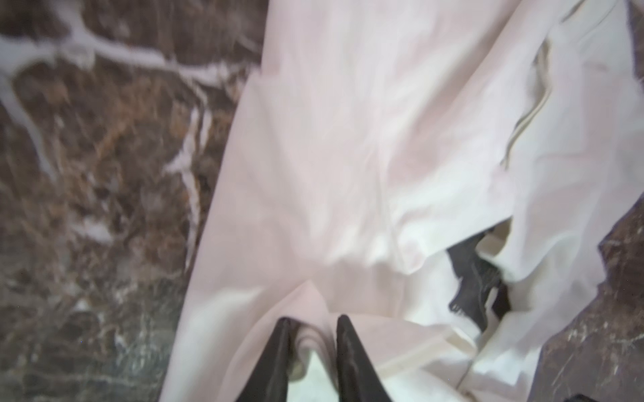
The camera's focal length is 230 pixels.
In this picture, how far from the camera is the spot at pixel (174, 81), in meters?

0.100 m

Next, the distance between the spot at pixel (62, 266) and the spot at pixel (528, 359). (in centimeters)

32.5 cm

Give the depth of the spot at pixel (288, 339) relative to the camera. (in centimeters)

8.1 cm

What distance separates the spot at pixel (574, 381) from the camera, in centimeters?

24.2 cm

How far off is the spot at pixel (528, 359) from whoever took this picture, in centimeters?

19.5 cm

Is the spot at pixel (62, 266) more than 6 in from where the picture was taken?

nope

